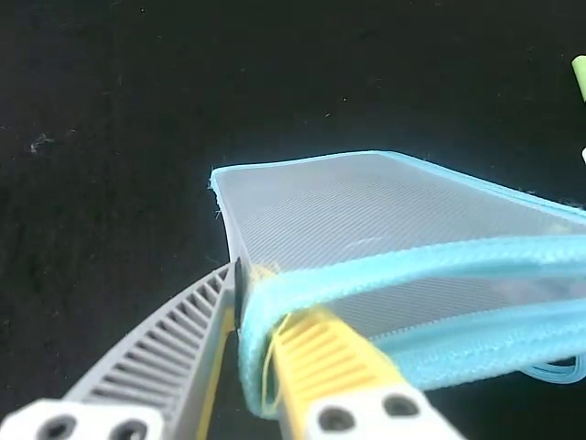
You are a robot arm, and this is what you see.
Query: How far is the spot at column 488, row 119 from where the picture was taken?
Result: 33.9 centimeters
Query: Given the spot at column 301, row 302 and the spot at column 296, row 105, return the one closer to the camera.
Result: The spot at column 301, row 302
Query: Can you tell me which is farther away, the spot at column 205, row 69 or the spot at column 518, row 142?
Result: The spot at column 205, row 69
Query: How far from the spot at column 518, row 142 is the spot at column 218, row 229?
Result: 24.3 centimeters
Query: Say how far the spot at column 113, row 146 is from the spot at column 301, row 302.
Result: 28.6 centimeters
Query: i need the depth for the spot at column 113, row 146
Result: 34.7 centimeters
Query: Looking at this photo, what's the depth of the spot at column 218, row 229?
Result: 30.9 centimeters
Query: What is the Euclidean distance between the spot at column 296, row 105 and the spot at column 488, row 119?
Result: 15.7 centimeters
